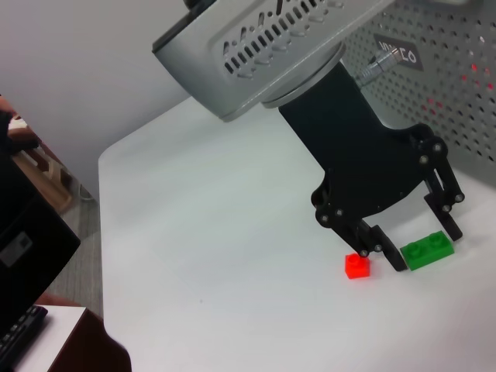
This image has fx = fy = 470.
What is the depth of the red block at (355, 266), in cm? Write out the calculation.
True span ≈ 1.7 cm
Endpoints: (345, 266), (370, 266)
Span in the image = 370 - 345 = 25 px
Distance = focal length · true span / span in the image = 470 · 1.7 / 25 = 32.0 cm
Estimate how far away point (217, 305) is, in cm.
38.6
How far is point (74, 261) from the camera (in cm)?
204.5
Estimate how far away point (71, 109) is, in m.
0.738
